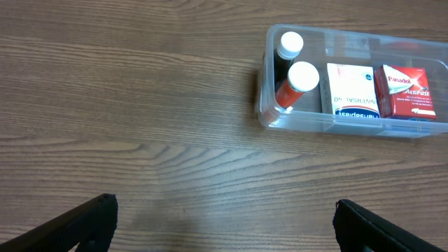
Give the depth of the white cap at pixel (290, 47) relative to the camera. 28.3 centimeters.
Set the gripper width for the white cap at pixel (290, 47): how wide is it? 2.6 centimeters.
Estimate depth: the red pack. 34.1 centimeters.
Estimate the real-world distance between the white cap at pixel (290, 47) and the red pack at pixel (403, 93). 20.4 centimeters.
